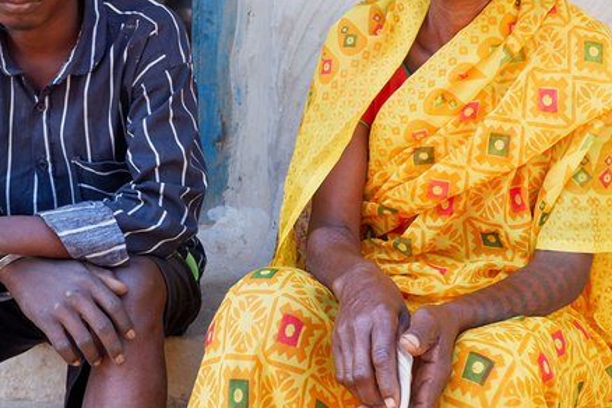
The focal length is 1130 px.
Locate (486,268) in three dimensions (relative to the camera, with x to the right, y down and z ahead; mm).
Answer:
(309, 111, 1969)

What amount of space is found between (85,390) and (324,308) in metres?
0.45

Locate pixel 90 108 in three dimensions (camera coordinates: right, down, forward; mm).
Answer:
(-405, -180, 2100)

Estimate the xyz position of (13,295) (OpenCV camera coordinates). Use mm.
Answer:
(-494, 155, 1890)

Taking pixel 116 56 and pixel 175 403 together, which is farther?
pixel 175 403

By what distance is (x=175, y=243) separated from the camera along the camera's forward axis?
2.02 m

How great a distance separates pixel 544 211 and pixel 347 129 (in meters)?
0.36

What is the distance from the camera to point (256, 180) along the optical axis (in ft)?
9.80

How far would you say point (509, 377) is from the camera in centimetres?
157

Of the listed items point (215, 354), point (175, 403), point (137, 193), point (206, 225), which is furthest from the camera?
point (206, 225)

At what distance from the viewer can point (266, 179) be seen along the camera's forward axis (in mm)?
2978

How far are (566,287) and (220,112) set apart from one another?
1.33 meters

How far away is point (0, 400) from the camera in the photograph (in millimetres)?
2522

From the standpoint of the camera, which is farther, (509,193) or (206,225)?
(206,225)

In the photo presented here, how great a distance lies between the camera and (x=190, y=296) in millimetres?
2159

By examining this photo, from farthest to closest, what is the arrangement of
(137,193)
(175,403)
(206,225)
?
(206,225)
(175,403)
(137,193)

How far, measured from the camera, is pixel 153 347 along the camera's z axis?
6.06ft

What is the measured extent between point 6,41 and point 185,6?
2.20 metres

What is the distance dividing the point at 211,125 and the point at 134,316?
1.19 m

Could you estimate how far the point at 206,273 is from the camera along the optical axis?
2.90 metres

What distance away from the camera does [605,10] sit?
2765mm

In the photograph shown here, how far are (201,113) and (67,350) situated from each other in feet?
4.22

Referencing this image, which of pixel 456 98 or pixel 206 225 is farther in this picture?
pixel 206 225
